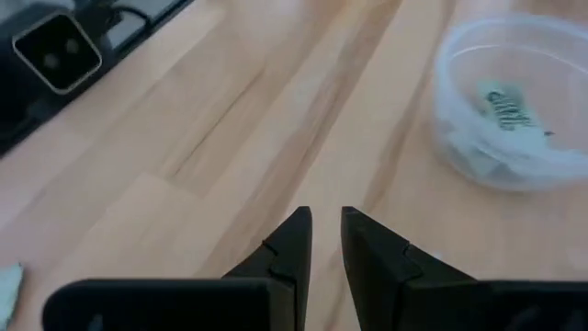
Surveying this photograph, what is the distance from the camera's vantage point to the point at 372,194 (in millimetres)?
172

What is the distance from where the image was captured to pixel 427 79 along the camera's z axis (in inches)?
8.71

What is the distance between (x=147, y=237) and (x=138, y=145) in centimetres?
6.6

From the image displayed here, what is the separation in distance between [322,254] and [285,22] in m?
0.207

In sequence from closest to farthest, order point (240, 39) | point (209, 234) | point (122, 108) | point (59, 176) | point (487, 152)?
point (487, 152) < point (209, 234) < point (59, 176) < point (122, 108) < point (240, 39)

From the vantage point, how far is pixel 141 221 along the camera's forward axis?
16.6cm

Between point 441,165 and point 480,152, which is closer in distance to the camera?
point 480,152

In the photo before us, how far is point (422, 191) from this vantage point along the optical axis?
172 millimetres

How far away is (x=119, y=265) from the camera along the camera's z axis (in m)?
0.154

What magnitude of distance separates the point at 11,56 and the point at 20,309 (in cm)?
15.0

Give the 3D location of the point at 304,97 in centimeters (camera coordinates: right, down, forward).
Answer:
(0.7, -5.0, 21.4)

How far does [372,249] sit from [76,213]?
0.571 ft

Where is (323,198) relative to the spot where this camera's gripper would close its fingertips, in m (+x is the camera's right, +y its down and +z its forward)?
(0.006, -0.001, 0.062)

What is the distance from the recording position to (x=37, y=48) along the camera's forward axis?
189 mm

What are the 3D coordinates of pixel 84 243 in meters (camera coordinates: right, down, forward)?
(-0.115, 0.041, 0.160)

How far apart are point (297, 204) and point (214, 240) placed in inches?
1.93

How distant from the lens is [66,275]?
5.96 inches

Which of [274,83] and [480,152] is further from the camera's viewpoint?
[274,83]

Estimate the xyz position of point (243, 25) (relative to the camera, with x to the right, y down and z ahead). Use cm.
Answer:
(-4.6, -12.7, 26.3)

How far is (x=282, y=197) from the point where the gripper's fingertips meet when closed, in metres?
0.065

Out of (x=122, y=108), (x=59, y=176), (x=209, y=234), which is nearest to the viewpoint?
(x=209, y=234)

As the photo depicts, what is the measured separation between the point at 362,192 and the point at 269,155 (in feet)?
0.201

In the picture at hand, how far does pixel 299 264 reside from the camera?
2.54 inches

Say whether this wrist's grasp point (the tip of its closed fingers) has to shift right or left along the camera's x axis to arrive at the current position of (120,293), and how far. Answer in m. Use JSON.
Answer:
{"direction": "left", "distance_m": 0.031}

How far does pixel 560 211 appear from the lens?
0.164 meters

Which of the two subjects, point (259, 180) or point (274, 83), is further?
point (274, 83)

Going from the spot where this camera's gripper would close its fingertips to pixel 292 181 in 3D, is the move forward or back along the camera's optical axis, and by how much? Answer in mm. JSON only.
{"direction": "forward", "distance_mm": 68}
